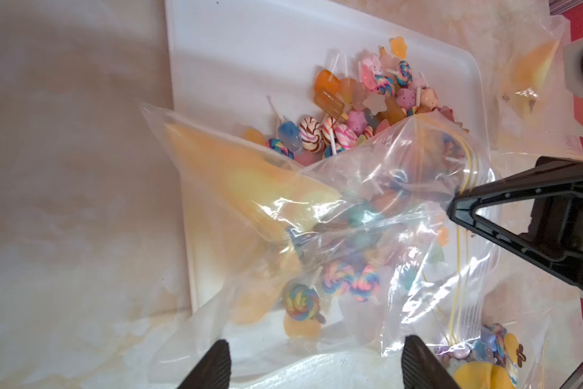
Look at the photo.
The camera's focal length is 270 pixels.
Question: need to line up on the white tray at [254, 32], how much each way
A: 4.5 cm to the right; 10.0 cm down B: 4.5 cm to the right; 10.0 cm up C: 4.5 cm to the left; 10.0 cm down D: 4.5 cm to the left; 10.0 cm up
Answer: D

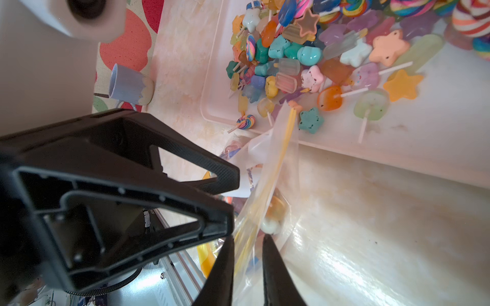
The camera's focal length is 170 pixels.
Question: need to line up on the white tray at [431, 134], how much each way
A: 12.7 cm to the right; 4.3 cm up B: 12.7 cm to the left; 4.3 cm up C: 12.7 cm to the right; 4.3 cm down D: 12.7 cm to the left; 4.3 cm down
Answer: A

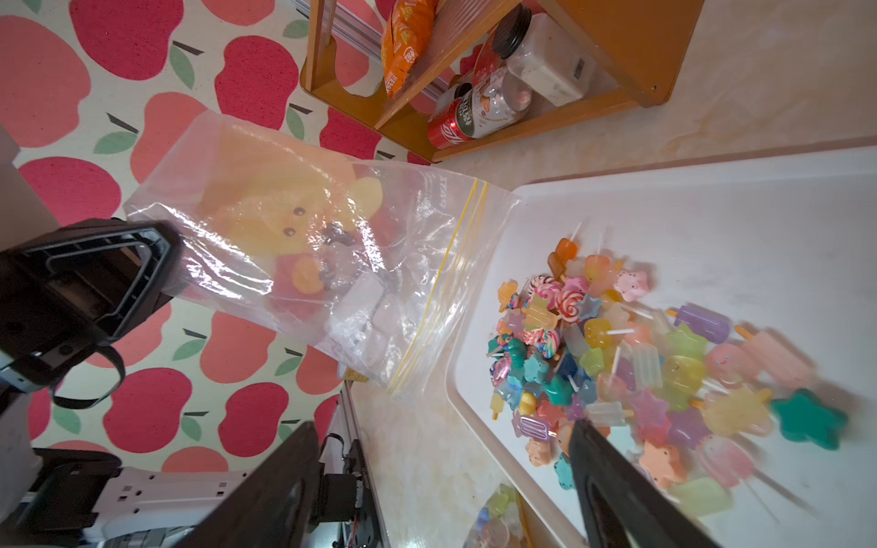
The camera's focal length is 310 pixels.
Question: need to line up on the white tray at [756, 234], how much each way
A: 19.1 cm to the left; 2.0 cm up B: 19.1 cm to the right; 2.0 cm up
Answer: B

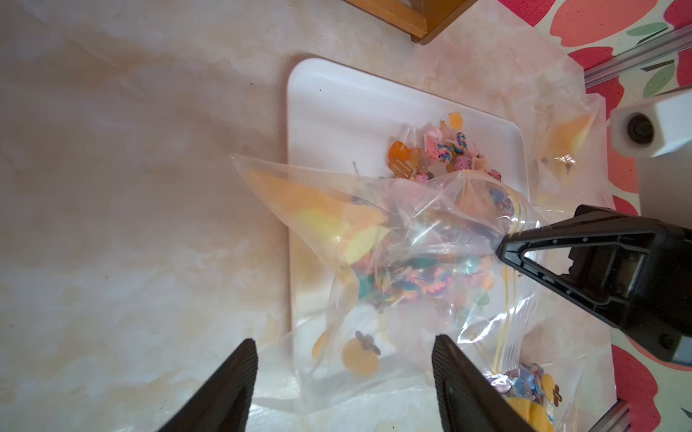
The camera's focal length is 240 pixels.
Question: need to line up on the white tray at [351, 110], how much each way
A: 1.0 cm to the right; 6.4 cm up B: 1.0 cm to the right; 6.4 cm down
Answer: A

